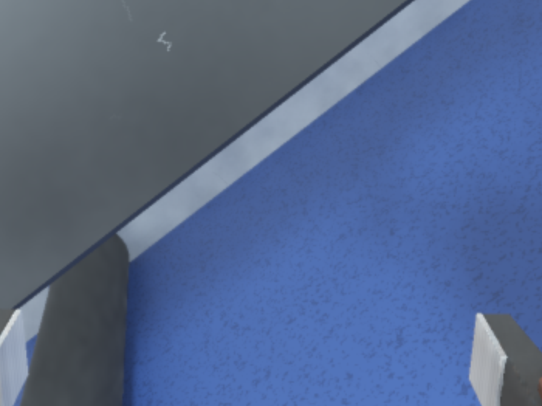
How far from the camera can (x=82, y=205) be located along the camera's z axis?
18.0 cm

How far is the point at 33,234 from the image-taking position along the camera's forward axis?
181mm

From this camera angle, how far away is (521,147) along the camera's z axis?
1.963ft

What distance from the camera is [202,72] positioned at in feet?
0.56

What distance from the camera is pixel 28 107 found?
16.9 cm

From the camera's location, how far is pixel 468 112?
0.69 metres

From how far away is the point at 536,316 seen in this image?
1.502ft
